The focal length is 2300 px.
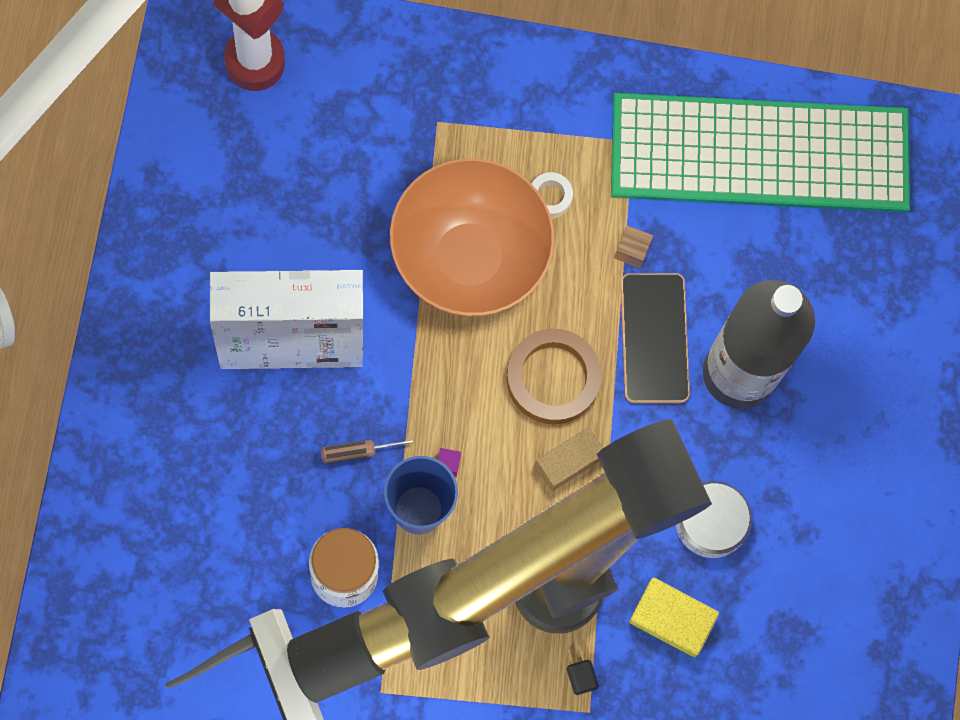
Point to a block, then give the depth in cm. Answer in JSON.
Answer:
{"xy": [450, 459], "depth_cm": 262.3}

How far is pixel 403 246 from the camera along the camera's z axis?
2672 millimetres

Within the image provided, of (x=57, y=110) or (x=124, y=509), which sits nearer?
(x=124, y=509)

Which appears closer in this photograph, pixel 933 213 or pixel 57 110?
pixel 933 213

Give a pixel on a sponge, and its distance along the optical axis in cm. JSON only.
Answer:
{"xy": [673, 617], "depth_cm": 258.6}

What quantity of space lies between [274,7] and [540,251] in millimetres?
416

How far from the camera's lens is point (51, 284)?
3496mm

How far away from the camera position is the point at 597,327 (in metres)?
2.698

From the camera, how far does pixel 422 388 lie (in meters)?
2.668

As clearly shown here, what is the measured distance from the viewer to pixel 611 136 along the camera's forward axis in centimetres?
276.1

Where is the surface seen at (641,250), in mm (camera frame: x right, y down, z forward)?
(189, -128, 2689)

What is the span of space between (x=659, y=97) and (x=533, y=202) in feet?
0.721

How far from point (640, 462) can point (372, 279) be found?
70.2cm

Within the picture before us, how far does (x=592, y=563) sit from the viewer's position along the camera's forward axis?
7.614ft

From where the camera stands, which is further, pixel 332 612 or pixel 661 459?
pixel 332 612

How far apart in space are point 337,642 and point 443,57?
2.733ft

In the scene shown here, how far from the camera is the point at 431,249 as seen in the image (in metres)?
2.705

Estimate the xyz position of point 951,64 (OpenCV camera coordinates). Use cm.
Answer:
(75.3, -47.2, 366.6)

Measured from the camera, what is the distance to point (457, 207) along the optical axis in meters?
2.713
